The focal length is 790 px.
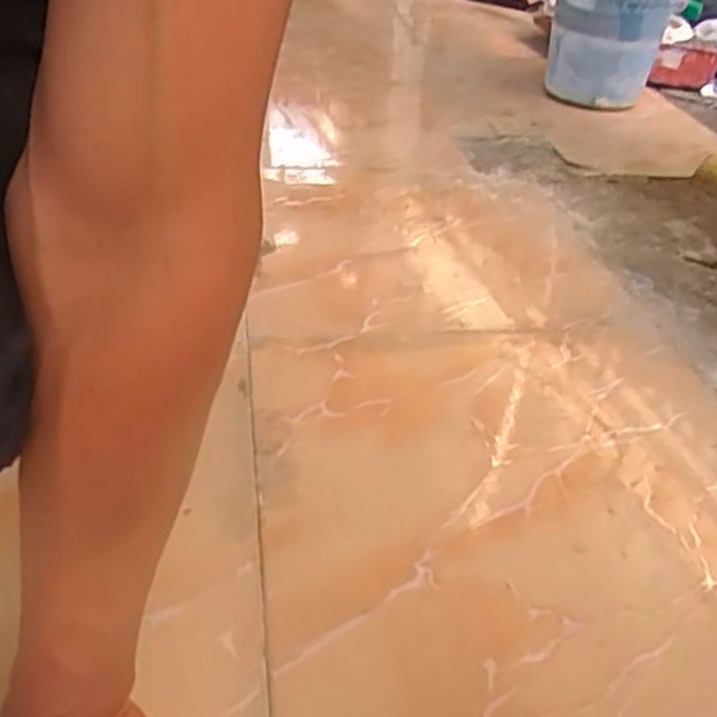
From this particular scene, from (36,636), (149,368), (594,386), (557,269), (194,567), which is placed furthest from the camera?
(557,269)

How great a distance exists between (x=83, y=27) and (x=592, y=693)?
41.1 cm

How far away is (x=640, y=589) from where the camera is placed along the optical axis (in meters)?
0.499

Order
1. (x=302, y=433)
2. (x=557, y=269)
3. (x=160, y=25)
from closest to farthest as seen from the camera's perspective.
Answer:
(x=160, y=25) → (x=302, y=433) → (x=557, y=269)

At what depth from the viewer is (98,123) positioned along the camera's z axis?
0.739 ft

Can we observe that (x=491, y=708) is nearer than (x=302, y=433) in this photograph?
Yes

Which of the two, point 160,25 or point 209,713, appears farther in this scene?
point 209,713

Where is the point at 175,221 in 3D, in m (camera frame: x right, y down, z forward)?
(-0.057, -0.043, 0.248)

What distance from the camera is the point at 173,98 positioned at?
0.224m

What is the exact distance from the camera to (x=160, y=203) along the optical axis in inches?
9.58

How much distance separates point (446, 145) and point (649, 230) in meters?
0.319

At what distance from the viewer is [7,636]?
434mm

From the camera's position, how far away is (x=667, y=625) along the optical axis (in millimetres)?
480

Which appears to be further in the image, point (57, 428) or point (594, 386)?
point (594, 386)

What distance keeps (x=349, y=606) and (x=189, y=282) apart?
28.6 cm

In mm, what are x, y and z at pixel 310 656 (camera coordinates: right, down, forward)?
(-27, 170, 447)

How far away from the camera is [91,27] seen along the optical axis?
0.215m

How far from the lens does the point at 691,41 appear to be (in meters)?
1.651

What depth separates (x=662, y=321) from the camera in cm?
79.4

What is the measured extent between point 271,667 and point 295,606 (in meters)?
0.043

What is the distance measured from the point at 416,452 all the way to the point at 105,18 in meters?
0.427

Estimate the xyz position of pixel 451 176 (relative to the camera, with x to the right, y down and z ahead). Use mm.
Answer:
(126, -247, 1065)

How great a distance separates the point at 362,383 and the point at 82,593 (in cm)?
35.9
